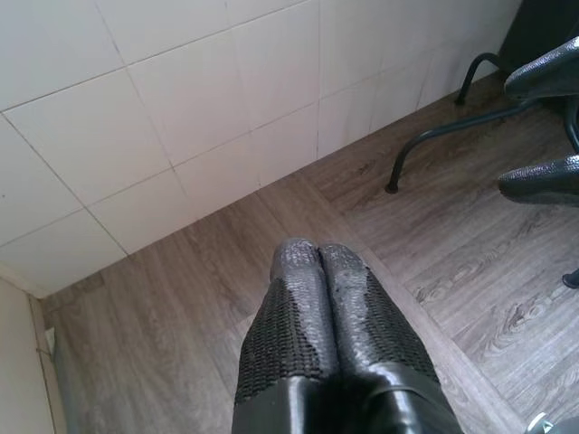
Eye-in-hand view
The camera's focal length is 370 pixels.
> Using depth, how far is the spot at pixel [514, 349] from the spot at pixel [249, 289]?
The spot at pixel [514, 349] and the spot at pixel [249, 289] sit about 0.57m from each other.
> Give the depth of the spot at pixel [514, 349] relative to the camera.
The camera's distance to the spot at pixel [514, 349] comes out to 0.74m.
> Give me the depth of the spot at pixel [361, 64].
The camera's distance to the spot at pixel [361, 64] comes out to 0.89m.
> closer to camera: the spot at pixel [34, 178] or the spot at pixel [91, 317]?
For the spot at pixel [34, 178] versus the spot at pixel [91, 317], closer to the camera is the spot at pixel [34, 178].
